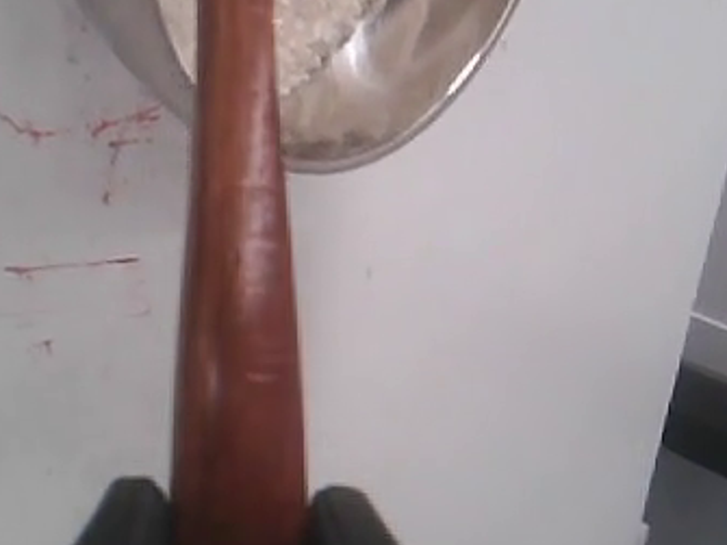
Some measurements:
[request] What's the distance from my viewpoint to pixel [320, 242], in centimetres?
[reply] 37.2 centimetres.
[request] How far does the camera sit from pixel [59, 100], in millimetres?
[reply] 271 millimetres.
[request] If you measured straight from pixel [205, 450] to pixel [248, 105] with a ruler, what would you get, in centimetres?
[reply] 3.8 centimetres.
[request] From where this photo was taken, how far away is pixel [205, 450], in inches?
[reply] 4.3 inches.
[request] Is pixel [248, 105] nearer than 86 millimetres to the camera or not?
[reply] No.
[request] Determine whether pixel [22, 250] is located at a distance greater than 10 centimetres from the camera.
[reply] Yes.
